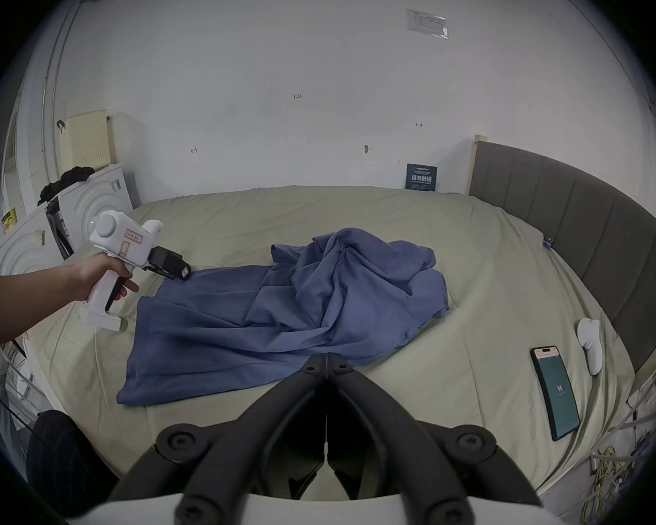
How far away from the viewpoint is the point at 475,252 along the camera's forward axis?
1.416 ft

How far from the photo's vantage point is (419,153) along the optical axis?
0.94 metres

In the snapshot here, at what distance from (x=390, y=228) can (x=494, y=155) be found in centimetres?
71.0

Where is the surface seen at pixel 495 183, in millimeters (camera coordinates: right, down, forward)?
(733, -351, 692)

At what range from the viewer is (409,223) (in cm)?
57.2

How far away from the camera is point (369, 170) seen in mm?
1022

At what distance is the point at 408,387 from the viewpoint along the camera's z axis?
20.8cm

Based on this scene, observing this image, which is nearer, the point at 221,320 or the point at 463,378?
the point at 463,378

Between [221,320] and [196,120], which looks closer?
[221,320]

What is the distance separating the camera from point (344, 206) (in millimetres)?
693

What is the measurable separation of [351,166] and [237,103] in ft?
2.33

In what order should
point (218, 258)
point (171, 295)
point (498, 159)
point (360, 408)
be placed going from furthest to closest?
point (498, 159), point (218, 258), point (171, 295), point (360, 408)

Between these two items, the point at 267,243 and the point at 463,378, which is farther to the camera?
the point at 267,243

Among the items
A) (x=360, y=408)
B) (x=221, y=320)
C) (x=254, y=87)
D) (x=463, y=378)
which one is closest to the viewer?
(x=360, y=408)

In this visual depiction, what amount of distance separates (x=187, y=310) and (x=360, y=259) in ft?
0.94

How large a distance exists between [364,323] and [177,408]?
0.864 feet

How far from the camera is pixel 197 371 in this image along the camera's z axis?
8.34 inches

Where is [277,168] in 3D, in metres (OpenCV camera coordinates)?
(-0.269, -0.500, 1.033)

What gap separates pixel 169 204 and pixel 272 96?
2.551ft

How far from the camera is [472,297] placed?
319mm

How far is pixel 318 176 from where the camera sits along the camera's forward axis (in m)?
1.05

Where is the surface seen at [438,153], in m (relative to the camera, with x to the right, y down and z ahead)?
(0.587, -0.582, 0.933)

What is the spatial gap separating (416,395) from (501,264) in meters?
0.39
